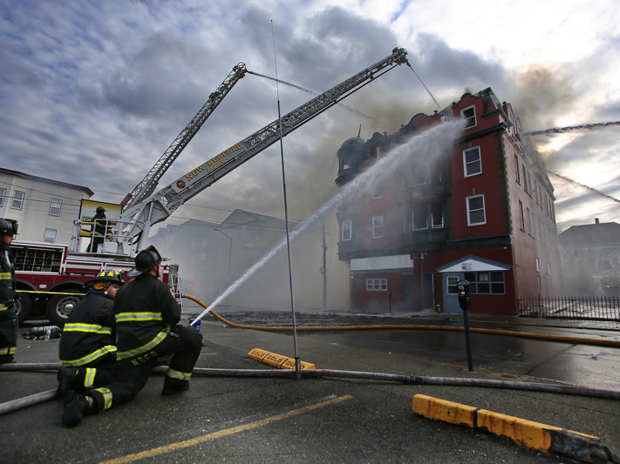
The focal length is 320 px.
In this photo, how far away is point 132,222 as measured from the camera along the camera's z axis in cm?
1192

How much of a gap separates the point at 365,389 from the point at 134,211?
1149cm

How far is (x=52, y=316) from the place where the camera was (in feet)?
29.2

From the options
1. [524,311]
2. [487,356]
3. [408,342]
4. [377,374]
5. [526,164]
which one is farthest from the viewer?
[526,164]

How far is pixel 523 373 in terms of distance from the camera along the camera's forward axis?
4731 millimetres

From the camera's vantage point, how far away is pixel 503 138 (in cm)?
1664

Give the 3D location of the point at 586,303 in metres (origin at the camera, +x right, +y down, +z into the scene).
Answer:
(18.19, 4.69, 20.59)

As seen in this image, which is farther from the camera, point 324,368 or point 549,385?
point 324,368

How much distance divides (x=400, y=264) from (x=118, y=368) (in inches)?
707

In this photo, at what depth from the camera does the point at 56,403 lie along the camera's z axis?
3.36m

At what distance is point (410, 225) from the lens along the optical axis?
1942cm

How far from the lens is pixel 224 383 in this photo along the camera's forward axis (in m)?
4.11

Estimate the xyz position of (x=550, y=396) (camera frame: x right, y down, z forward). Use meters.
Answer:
(2.66, 1.82, 3.47)

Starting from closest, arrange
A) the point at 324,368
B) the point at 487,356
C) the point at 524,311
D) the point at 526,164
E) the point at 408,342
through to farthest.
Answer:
1. the point at 324,368
2. the point at 487,356
3. the point at 408,342
4. the point at 524,311
5. the point at 526,164

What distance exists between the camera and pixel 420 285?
1830cm

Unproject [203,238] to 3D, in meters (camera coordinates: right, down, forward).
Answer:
(-17.36, 0.99, 52.91)

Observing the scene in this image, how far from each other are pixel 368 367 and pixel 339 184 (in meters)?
18.0

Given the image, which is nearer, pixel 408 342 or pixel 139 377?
pixel 139 377

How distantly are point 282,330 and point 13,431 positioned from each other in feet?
26.1

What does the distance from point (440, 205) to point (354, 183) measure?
17.0 ft

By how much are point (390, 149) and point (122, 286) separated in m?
19.5

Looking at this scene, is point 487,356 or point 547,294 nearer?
point 487,356

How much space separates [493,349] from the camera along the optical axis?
6.93m
